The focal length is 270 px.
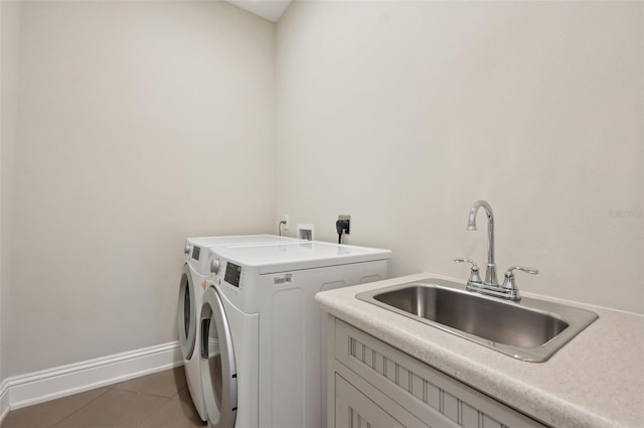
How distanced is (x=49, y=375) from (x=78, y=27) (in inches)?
88.5

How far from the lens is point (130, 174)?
1.98 m

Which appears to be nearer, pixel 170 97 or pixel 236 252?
pixel 236 252

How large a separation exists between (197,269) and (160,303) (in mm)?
845

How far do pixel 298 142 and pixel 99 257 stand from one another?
5.43 ft

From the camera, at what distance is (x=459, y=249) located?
1101mm

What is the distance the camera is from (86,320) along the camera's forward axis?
6.01 feet

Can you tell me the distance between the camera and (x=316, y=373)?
3.56 feet

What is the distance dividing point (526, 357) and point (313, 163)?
5.72 feet

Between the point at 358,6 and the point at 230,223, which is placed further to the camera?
the point at 230,223

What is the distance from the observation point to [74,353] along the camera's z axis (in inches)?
70.2

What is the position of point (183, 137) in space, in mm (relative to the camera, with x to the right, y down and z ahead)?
(-1113, -615, 2191)

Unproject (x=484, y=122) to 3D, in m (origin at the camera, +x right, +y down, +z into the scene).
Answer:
(0.62, -0.35, 1.03)

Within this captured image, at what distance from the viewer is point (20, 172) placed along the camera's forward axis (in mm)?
1658

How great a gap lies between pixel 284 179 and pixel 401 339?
202 centimetres

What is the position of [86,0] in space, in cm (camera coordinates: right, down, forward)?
(-159, -143, 183)

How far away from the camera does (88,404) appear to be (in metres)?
1.64

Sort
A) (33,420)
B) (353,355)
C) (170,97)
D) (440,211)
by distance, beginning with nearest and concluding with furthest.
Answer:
(353,355) → (440,211) → (33,420) → (170,97)

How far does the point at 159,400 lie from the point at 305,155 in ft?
6.21

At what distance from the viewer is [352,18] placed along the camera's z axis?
1685 millimetres

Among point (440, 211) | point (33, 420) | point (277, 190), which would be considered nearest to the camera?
point (440, 211)

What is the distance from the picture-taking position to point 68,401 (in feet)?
5.48

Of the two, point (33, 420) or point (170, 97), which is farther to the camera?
point (170, 97)
